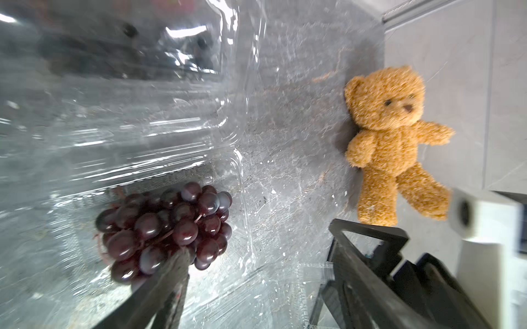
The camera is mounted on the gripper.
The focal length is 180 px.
Relative to the teddy bear near x=385, y=97, is the gripper on the right? True or false? False
in the frame, does the container near x=127, y=79 sit left or right of the teddy bear near x=385, y=97? left
to bring the container near x=127, y=79 to the teddy bear near x=385, y=97, closer to camera or farther from camera? farther
